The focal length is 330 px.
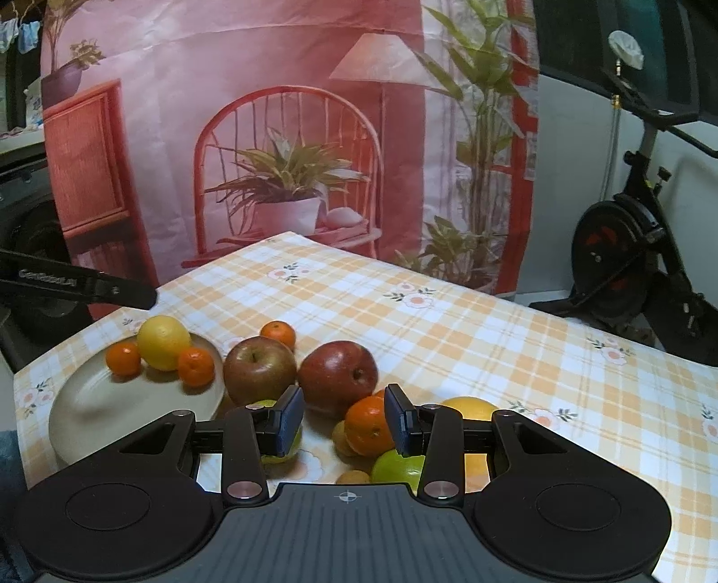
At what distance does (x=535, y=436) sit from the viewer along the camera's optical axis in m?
0.07

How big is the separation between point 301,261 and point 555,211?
120.8cm

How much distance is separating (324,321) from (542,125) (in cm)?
124.8

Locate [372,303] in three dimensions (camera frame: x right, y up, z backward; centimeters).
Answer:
(3.6, 1.1, -42.1)

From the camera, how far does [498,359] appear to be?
0.32 metres

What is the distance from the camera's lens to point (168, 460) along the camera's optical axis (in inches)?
2.42

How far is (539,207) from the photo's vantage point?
1.16 meters

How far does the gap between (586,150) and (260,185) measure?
135.8cm

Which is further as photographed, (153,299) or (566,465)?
(153,299)

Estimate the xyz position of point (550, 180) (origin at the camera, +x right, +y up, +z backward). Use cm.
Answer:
(84.8, 54.4, -110.4)

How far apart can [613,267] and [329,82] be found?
3.719 feet

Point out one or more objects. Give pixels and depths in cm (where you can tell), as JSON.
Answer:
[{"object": "cream plate", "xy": [90, 404], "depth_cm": 26.2}, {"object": "lemon", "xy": [163, 342], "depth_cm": 28.8}, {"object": "yellow fruit", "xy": [471, 409], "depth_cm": 19.9}, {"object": "green apple", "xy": [397, 464]}]

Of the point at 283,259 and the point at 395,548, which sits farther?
the point at 283,259

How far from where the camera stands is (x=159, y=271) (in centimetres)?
65.5

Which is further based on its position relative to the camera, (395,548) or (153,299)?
(153,299)

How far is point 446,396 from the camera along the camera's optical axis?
28.1 centimetres

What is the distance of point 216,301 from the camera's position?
44.0cm

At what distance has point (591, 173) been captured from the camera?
1082 mm
